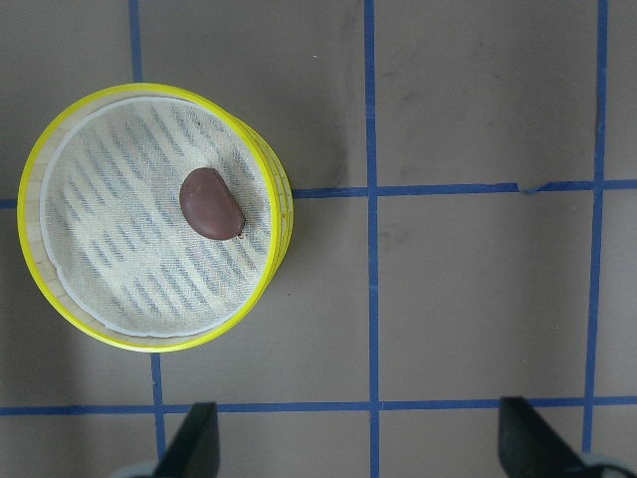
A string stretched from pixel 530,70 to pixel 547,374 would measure 12.9 inches.
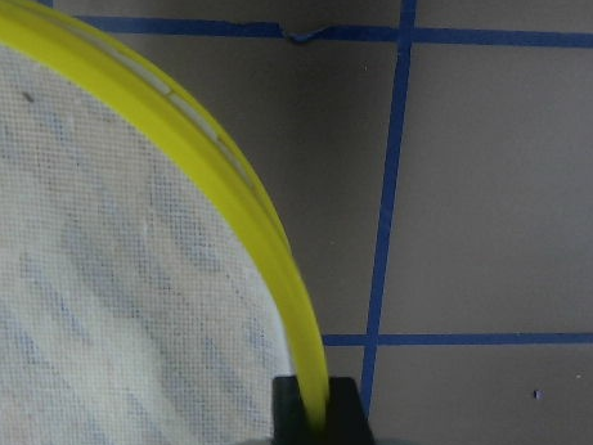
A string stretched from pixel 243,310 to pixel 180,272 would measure 1.0 inches.
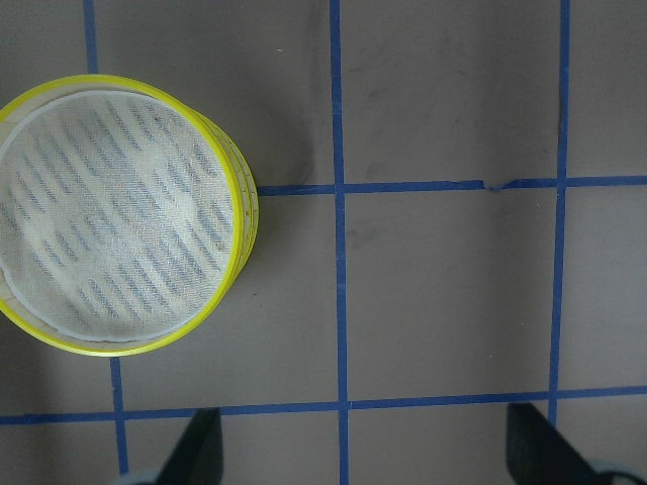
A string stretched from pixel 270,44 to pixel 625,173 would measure 15.7 inches.
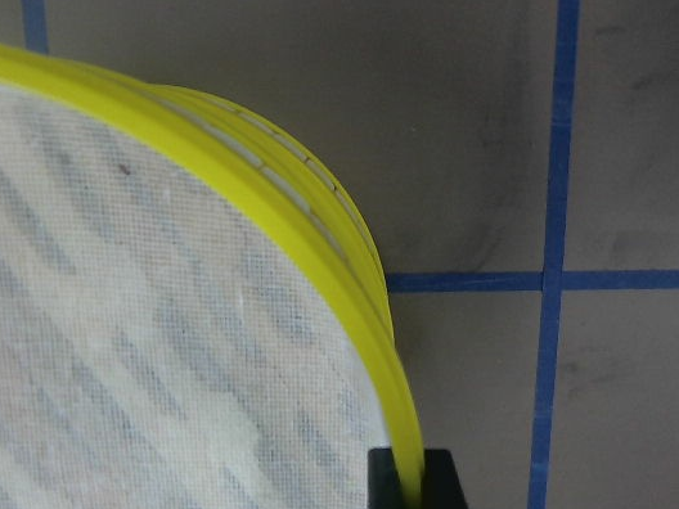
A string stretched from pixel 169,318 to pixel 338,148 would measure 6.1 inches.
